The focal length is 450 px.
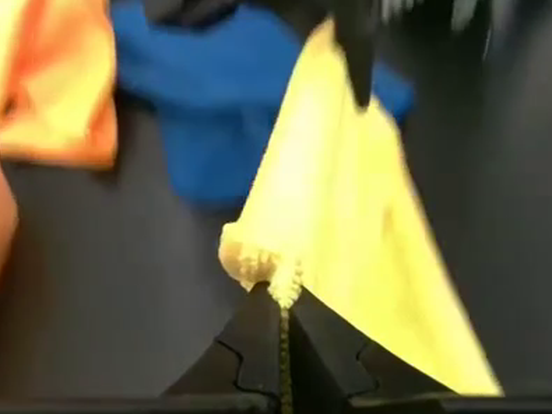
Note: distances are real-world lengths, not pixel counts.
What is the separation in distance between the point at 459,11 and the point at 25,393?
445 mm

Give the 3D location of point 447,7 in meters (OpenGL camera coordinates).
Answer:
(0.153, 0.178, -0.427)

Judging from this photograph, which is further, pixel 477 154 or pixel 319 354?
pixel 477 154

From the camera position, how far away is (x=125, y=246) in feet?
0.92

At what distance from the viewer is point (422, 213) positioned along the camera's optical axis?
0.984ft

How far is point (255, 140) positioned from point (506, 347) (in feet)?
0.65

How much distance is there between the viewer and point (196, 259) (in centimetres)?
27.5

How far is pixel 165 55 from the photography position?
1.213ft

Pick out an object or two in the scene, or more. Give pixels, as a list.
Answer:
- yellow towel [263, 258]

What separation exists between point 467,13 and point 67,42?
13.26 inches

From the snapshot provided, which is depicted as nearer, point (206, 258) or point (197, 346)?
point (197, 346)

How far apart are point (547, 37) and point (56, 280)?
434mm

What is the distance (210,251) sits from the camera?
28.0cm

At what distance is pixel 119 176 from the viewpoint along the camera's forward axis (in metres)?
0.31

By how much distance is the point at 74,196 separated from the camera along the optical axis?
30.1 centimetres

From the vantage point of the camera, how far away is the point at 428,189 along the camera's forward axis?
311 millimetres

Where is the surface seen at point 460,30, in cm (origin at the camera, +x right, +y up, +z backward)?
(15.9, 15.3, -41.4)

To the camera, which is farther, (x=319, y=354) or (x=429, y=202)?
(x=429, y=202)
